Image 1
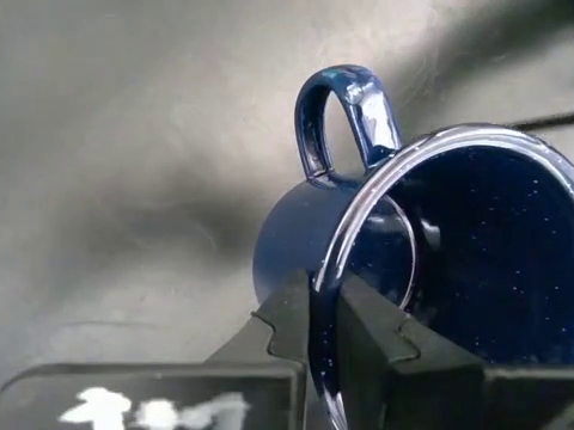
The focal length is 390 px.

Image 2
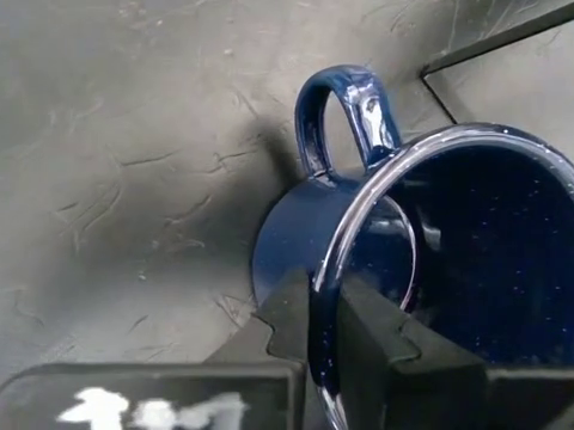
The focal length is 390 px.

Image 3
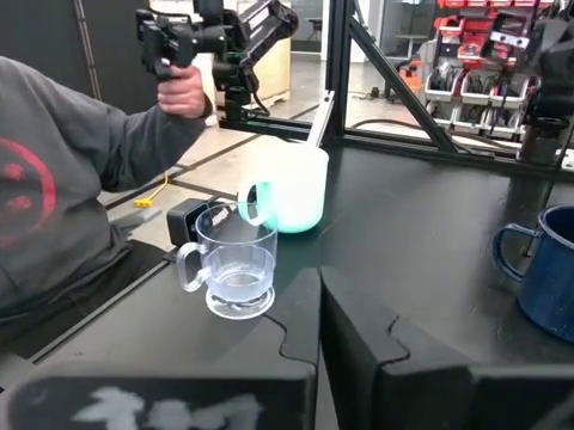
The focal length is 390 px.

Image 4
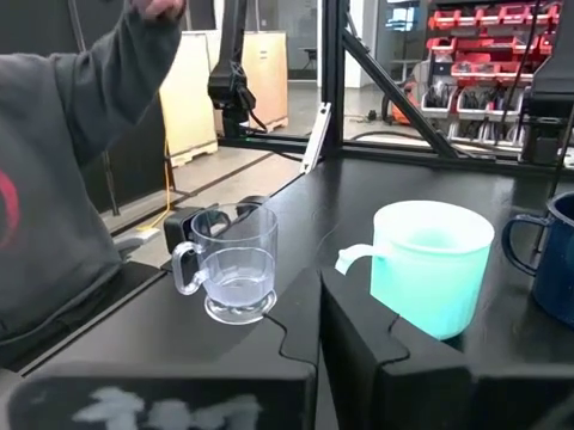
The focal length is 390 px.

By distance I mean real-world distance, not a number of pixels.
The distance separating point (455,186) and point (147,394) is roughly 63.9cm.
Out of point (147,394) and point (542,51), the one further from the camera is point (542,51).
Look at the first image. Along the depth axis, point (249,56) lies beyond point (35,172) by 5.0cm.
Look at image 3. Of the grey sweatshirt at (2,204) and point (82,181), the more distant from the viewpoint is point (82,181).
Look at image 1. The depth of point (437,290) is 15.8cm.
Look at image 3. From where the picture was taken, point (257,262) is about 33.5cm away.
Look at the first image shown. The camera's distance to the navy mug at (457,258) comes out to 15.3cm.
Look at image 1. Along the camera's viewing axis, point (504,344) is 13.7cm out.
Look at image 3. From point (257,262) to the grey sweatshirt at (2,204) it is 52.2cm.
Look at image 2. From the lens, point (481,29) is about 21.7cm away.
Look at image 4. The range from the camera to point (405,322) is 7.2cm.
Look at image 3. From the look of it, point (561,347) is 32.8cm from the camera.
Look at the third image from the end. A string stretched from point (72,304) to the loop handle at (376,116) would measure 13.6cm.
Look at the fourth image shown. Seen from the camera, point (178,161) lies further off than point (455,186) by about 261.0cm.
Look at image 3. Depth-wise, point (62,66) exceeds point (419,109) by 142.2cm.
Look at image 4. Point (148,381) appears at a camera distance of 3.4cm.
